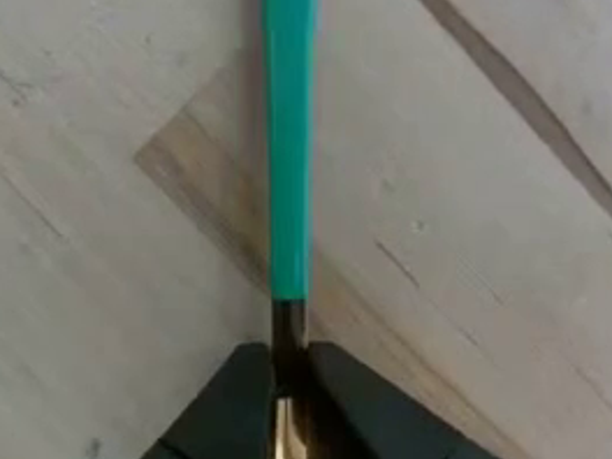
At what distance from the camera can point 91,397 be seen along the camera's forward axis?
0.106m

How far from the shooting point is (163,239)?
4.11 inches

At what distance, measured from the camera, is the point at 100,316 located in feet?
0.343

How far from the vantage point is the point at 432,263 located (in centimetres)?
10.8

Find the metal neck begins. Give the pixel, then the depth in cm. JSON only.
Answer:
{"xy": [286, 323], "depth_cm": 10.7}

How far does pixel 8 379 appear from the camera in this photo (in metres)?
0.104

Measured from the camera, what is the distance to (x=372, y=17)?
4.11 inches

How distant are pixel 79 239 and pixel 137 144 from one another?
1.6 cm

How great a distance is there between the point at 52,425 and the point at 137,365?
0.016 meters

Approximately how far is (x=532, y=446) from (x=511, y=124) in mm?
47

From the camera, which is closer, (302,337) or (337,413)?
(337,413)

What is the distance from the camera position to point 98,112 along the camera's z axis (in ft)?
0.334

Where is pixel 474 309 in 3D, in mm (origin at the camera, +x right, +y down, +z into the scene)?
(23, 11, 110)

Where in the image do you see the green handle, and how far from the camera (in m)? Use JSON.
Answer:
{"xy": [286, 77], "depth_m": 0.103}

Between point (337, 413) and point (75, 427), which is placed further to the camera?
point (75, 427)

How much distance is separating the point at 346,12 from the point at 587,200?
4.2 cm

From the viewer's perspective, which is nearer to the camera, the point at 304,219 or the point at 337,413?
the point at 337,413

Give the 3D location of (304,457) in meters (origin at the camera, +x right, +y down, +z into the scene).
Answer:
(0.000, 0.032, 0.107)

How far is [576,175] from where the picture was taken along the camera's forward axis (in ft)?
0.358
